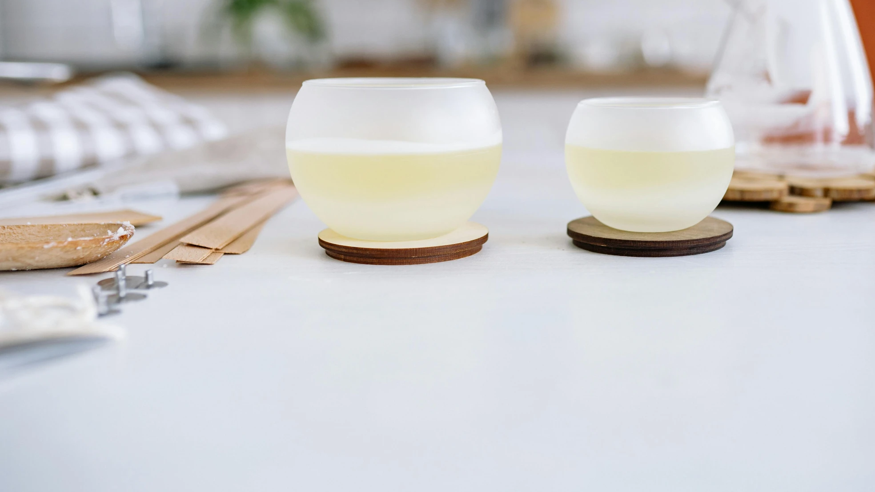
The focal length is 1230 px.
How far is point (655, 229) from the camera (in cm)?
68.9
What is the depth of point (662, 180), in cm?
66.1
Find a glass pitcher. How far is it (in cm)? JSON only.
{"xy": [794, 67], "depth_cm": 83.1}
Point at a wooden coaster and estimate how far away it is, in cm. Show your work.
Location: (405, 249)
Endpoints: (326, 251), (489, 236)
Span in the image = √((489 - 326)² + (251 - 236)²) = 164 px
Real span ≈ 8.8 cm
Depth = focal length · real span / span in the image = 1230 · 8.8 / 164 = 66.0 cm
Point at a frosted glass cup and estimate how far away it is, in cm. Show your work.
Location: (393, 154)
Endpoints: (286, 154), (499, 154)
Span in the image = 499 - 286 = 213 px
Real span ≈ 11.2 cm
Depth = focal length · real span / span in the image = 1230 · 11.2 / 213 = 64.7 cm
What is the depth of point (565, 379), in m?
0.523
